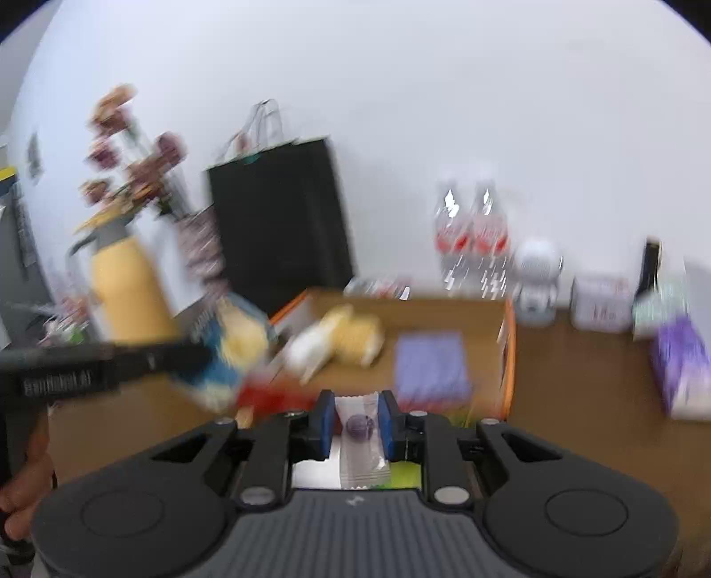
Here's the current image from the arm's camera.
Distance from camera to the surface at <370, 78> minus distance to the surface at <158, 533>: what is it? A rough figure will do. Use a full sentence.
The extra depth of the surface at <370, 78> over the surface at <158, 533> is 41 centimetres.
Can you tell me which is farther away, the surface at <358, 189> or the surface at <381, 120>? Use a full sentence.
Comparing the surface at <381, 120> and the surface at <358, 189>, the more distant object is the surface at <358, 189>.
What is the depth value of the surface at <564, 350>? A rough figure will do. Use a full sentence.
In camera coordinates, the surface at <564, 350> has a depth of 40 centimetres.
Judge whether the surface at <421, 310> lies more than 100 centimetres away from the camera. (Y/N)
N
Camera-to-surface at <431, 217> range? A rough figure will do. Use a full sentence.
The camera's distance to the surface at <431, 217> comes out to 54 centimetres.
